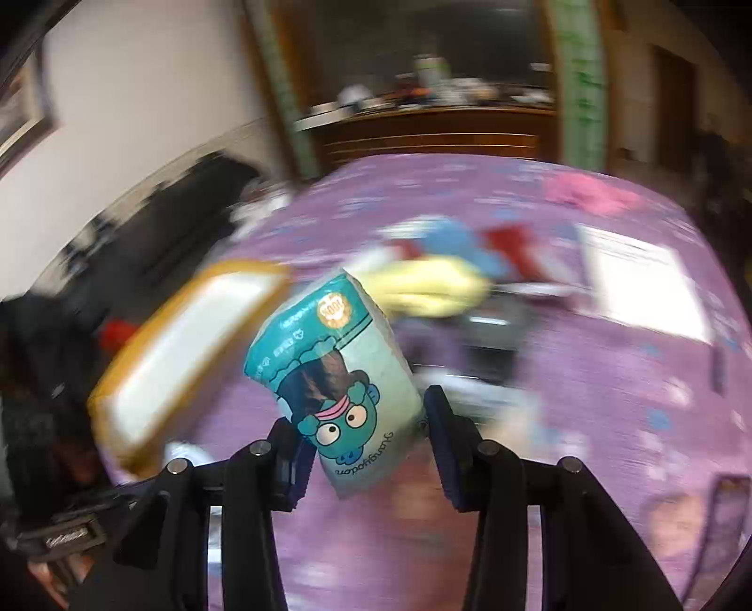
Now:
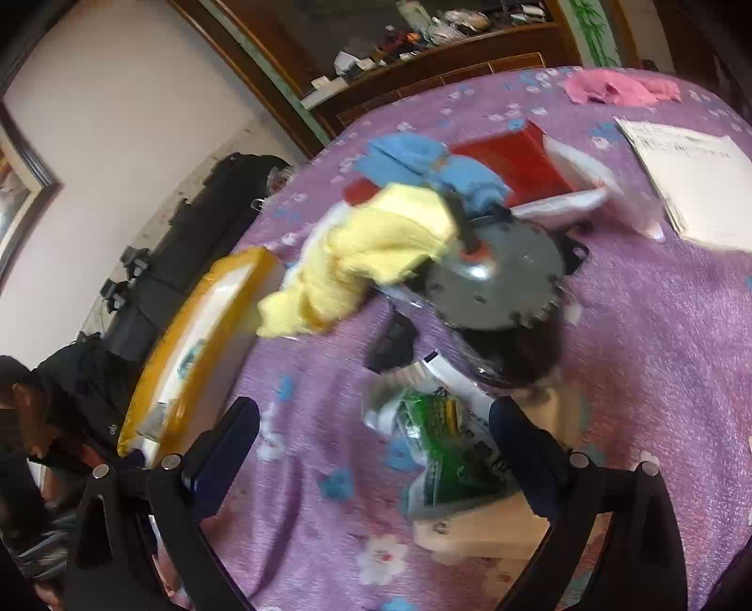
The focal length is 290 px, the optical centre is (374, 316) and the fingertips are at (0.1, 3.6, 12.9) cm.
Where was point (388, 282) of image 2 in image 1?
[428, 316]
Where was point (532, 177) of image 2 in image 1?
[514, 266]
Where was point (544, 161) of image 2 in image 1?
[522, 253]
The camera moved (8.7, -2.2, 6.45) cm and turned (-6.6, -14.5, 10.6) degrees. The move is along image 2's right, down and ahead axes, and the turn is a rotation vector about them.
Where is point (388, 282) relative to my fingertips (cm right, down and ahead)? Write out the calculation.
Same point in image 1: (428, 316)
Lens distortion: small
With the camera's turn undone = (428, 316) rotated by (6.6, 14.5, -10.6) degrees = (506, 263)
Disparity in x = 506 - 388 = 118 px
Pixels from centre = 506 - 374 = 132 px
Depth = (focal length * move right - pixels from centre * move ahead) / disparity = (290 * 8.7 - 132 * 6.45) / 118 = (2523 - 851.4) / 118 = 1671.6 / 118 = 14.2 cm
Right of the camera = (x - centre x) * depth / focal length = (388 - 374) * 14.2 / 290 = 0.7 cm
Down from the camera = (y - centre y) * depth / focal length = (282 - 316) * 14.2 / 290 = -1.7 cm
Offset = (right, down, depth) - fingertips = (0.7, -1.7, 14.2) - (0.1, 3.6, 12.9) = (0.6, -5.3, 1.3) cm
Between the fingers? no
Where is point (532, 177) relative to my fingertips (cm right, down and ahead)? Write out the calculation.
Same point in image 1: (514, 266)
Lens distortion: too large to triangulate
Depth by eye ~ 15.0 cm
Right of the camera ~ 10.1 cm
Down from the camera ~ -8.9 cm
Offset = (right, down, depth) - fingertips = (10.1, -8.9, 15.0) - (0.1, 3.6, 12.9) = (10.0, -12.5, 2.1) cm
Between the fingers? no
